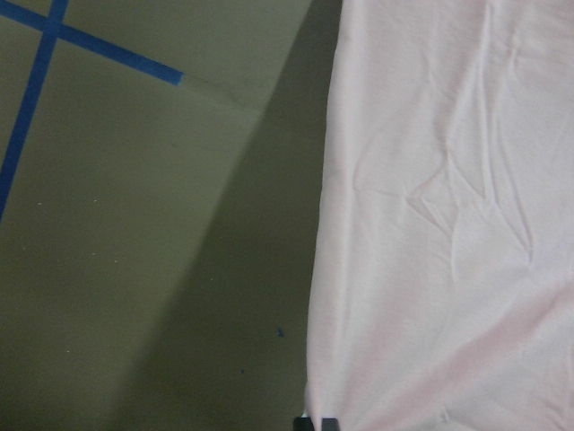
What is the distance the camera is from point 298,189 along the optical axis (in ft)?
1.009

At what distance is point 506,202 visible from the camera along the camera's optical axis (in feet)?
0.924

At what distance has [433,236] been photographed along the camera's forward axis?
27.1 cm

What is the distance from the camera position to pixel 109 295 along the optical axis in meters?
0.316

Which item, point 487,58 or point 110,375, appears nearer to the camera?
point 487,58

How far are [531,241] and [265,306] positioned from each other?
194 millimetres

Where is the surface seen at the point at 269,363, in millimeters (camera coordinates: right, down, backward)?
(-14, 114, -329)

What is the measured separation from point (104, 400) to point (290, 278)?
177 millimetres

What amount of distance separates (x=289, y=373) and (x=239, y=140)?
0.185 meters

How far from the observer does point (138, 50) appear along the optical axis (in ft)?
0.948

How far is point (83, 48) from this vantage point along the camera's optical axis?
28.6 centimetres

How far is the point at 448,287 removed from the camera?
27.0 cm

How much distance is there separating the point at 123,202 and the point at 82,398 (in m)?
0.161

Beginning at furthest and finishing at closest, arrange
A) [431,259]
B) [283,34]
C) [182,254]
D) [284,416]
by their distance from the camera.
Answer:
[284,416], [182,254], [283,34], [431,259]

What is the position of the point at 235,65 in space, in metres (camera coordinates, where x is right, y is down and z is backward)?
(-0.036, -0.107, -0.292)

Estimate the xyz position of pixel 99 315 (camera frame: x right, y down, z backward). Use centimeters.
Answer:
(-14.4, 7.5, -31.9)

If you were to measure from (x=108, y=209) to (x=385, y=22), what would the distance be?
23.4cm

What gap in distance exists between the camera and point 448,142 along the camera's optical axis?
0.910ft

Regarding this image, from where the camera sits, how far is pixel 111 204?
1.002ft

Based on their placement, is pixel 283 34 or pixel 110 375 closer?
pixel 283 34

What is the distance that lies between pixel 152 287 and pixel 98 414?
11.5 cm

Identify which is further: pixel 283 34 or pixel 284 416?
pixel 284 416

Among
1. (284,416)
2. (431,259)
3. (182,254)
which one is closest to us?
(431,259)
